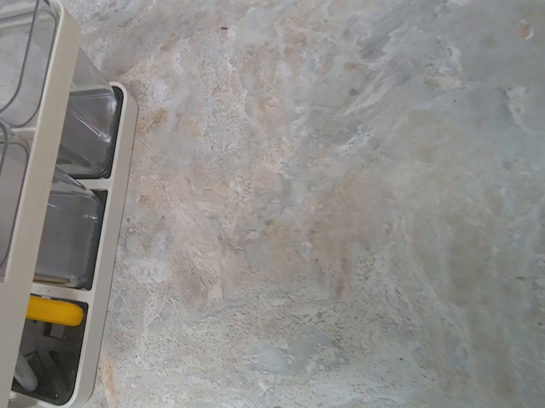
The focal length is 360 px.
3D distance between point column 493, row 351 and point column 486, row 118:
117 mm
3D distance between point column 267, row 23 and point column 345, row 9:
52 mm
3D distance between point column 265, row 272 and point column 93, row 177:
141 mm
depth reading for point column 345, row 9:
278 mm
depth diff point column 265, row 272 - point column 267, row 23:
-52 mm
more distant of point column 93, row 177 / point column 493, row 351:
point column 93, row 177
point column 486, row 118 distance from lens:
246 mm
